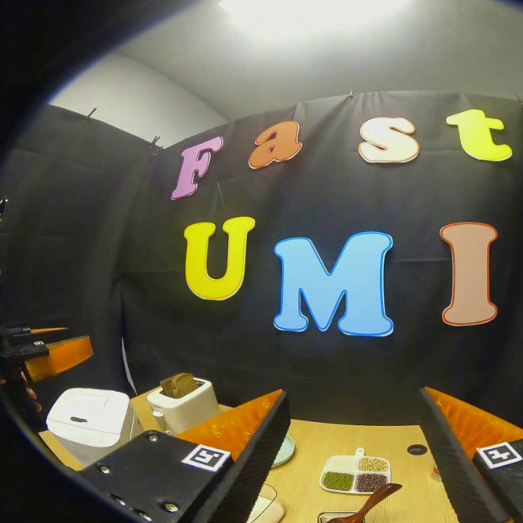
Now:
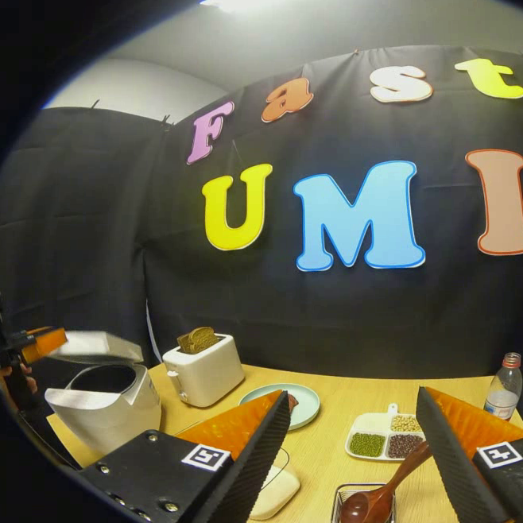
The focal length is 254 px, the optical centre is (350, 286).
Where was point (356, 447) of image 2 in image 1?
[329, 483]
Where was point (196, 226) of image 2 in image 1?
[177, 269]
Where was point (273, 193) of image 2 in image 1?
[255, 249]
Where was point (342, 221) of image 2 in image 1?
[319, 288]
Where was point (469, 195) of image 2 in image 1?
[439, 270]
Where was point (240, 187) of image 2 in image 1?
[222, 238]
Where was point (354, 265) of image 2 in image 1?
[328, 330]
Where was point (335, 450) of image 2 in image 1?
[310, 485]
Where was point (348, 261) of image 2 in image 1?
[322, 325]
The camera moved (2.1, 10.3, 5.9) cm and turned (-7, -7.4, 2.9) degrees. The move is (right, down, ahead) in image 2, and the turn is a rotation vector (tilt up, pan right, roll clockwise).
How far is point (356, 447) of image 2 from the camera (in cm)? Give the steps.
In image 1: (329, 483)
Lens distortion: too large to triangulate
Depth ~ 40.0 cm
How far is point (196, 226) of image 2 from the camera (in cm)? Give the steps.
In image 1: (177, 269)
Lens distortion: too large to triangulate
Depth ~ 77.2 cm
